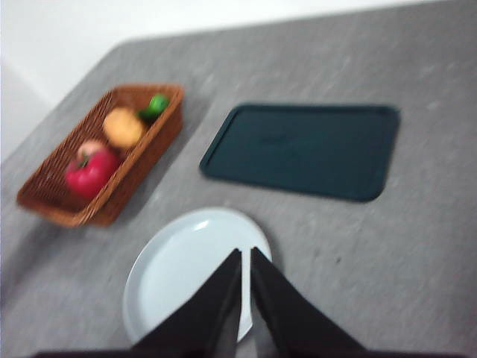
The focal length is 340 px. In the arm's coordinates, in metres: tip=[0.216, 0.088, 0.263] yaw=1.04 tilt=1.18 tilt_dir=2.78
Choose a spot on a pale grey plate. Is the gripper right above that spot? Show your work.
Pale grey plate: at (168, 291)
Spot straight below the gripper: below the image
Gap right in the image ≈ -0.190 m
Gap up in the image ≈ 0.119 m
Image right, in the arm's axes = (cos(yaw), sin(yaw)) = (cos(1.04), sin(1.04)) = (0.506, 0.862)
Image up, in the arm's axes = (-sin(yaw), cos(yaw)) = (-0.862, 0.506)
Move = gap right × image right + gap up × image up = -0.190 × (0.506, 0.862) + 0.119 × (-0.862, 0.506) = (-0.199, -0.104) m
Goal = tip + move = (0.216, 0.088) + (-0.199, -0.104) = (0.017, -0.016) m
Length of the move = √((-0.199)² + (-0.104)²) = 0.225 m
Lined up (within 0.02 m)? 0.225 ≥ 0.02, so no
